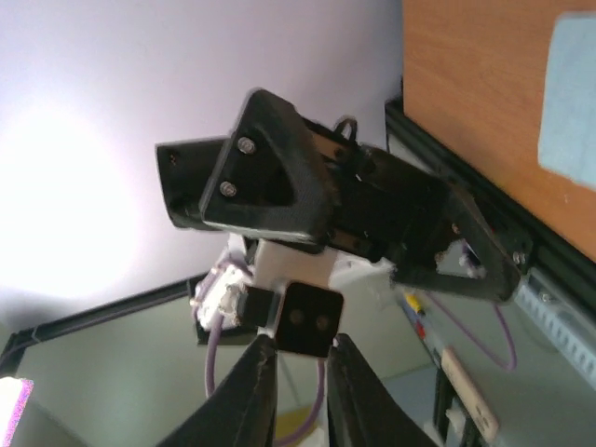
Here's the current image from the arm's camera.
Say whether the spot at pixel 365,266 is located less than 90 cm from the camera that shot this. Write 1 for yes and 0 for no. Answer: 1
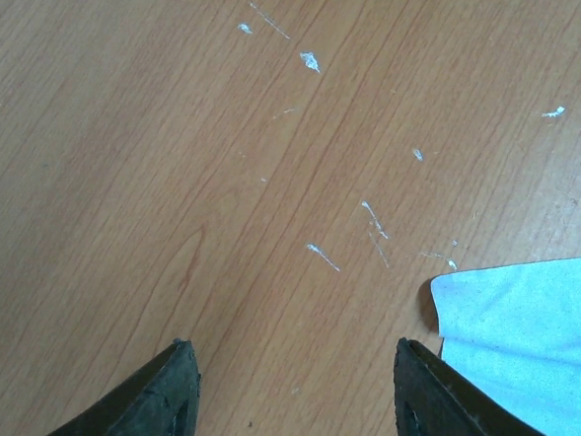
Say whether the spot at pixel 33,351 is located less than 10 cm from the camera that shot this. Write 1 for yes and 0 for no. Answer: 0
